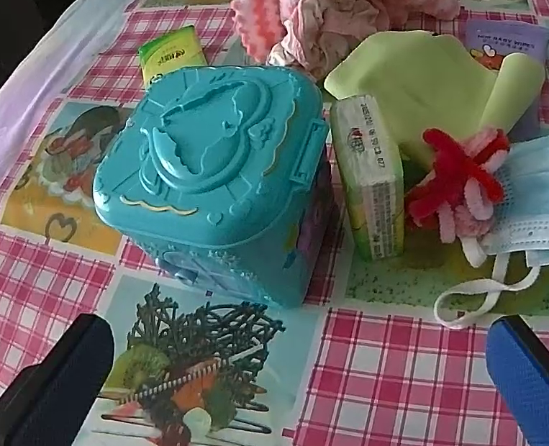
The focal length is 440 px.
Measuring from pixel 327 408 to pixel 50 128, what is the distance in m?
0.283

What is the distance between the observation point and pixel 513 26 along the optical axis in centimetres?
24.7

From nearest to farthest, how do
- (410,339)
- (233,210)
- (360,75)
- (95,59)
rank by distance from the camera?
(233,210)
(410,339)
(360,75)
(95,59)

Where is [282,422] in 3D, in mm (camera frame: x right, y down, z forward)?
(3, 83, 170)

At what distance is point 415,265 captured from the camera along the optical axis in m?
0.196

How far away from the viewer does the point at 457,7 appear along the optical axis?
0.276 meters

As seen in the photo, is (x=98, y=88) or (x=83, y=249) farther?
(x=98, y=88)

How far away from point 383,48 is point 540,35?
0.406ft

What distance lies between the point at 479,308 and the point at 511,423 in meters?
0.053

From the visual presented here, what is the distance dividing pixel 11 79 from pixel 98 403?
354 mm

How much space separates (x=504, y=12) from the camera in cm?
27.6

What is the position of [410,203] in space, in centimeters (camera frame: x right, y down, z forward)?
(5.4, -0.8, 17.1)

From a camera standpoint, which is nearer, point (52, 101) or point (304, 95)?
point (304, 95)

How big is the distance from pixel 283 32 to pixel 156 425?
0.227 meters

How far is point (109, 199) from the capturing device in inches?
5.94

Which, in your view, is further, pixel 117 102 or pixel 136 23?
pixel 136 23

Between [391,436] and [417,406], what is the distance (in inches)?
0.64

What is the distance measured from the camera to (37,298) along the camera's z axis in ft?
0.768

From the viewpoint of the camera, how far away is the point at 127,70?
330 millimetres

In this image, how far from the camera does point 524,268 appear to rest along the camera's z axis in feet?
0.582

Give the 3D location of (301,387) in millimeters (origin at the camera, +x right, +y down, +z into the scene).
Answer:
(11, 70, 178)

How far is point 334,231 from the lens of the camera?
21.6 cm

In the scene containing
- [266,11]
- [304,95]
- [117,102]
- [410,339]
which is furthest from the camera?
[117,102]
